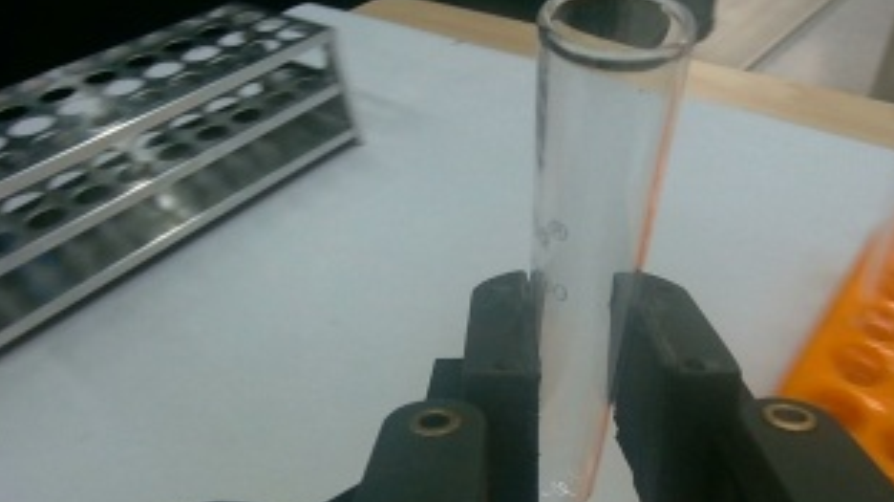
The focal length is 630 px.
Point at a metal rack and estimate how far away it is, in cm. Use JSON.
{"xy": [93, 193], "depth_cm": 30.7}
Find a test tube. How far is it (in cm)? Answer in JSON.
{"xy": [617, 32], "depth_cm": 7.1}
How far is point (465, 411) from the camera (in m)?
0.075
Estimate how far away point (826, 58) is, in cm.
199.0
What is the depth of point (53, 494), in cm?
24.0
